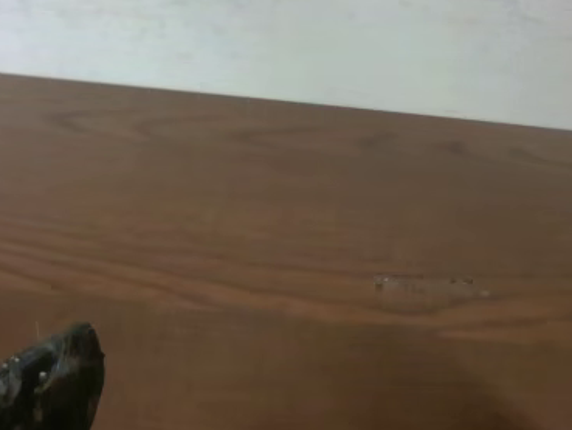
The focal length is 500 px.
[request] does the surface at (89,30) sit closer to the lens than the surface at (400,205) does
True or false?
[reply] false
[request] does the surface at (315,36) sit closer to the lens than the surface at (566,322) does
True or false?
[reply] false
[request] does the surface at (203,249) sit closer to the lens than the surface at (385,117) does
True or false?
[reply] true
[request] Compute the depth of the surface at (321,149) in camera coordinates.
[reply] roughly 52.8 centimeters
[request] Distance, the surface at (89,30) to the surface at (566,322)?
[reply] roughly 59.7 centimeters
